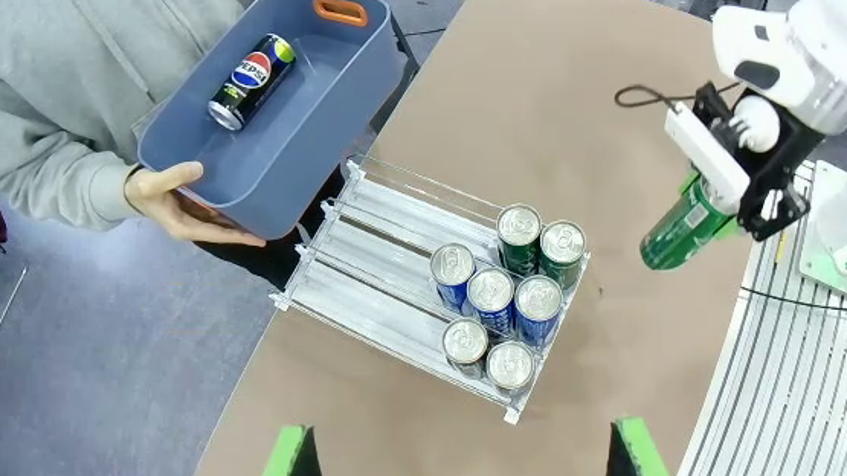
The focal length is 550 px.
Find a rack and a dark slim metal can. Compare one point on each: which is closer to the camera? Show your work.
Rack: pixel (362, 279), depth ≈ 76.5 cm
Dark slim metal can: pixel (518, 226), depth ≈ 62.0 cm
Comparison: 62.0 < 76.5
Answer: dark slim metal can
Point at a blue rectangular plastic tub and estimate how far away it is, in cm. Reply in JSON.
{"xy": [331, 119], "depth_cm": 55.7}
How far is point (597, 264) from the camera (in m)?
0.744
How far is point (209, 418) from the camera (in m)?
1.616
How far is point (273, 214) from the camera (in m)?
0.540
